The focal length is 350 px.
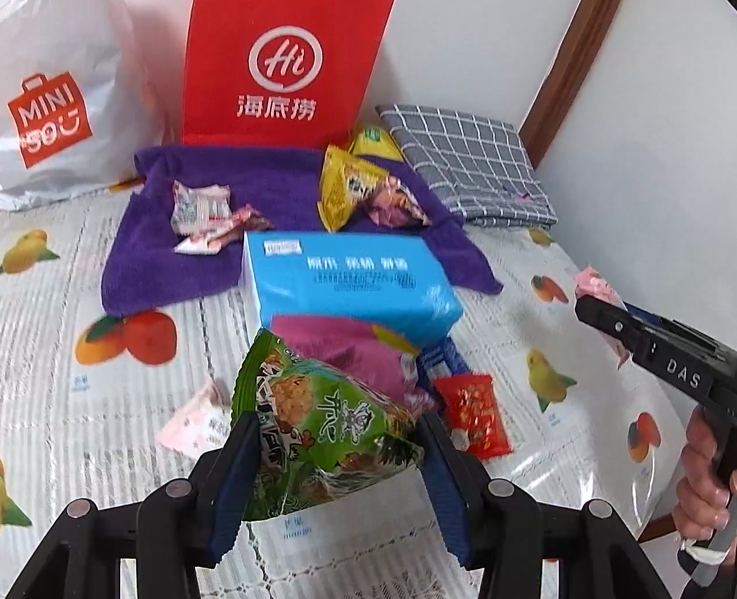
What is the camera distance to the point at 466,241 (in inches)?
15.16

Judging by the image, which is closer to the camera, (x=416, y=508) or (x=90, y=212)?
(x=416, y=508)

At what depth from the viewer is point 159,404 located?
0.193 meters

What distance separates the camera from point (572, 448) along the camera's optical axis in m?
0.272

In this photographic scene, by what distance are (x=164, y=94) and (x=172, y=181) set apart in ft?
0.633

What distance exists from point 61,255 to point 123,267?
10.5 centimetres

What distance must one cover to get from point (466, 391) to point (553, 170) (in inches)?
26.26

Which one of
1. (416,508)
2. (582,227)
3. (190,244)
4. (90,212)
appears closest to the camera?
(416,508)

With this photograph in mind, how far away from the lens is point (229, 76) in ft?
1.053

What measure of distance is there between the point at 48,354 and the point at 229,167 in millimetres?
297

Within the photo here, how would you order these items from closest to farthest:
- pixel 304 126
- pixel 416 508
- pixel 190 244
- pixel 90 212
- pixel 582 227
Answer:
pixel 416 508
pixel 190 244
pixel 90 212
pixel 304 126
pixel 582 227

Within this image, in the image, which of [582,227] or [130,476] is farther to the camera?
[582,227]

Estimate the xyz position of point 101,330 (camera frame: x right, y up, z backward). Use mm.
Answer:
(-198, -19, -209)

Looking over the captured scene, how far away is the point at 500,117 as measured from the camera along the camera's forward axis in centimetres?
64.4

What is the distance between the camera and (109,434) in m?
0.165

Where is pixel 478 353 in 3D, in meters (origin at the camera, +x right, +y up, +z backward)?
(0.104, -0.049, -0.320)

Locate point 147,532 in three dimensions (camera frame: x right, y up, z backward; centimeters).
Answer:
(-4.4, -4.6, -4.9)

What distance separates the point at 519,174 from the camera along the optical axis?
625 mm

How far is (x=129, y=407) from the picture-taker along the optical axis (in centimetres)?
18.3

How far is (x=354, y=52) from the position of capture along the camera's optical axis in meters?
0.352

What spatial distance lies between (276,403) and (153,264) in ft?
0.620

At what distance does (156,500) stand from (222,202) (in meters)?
0.311

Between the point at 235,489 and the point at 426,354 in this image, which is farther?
the point at 426,354
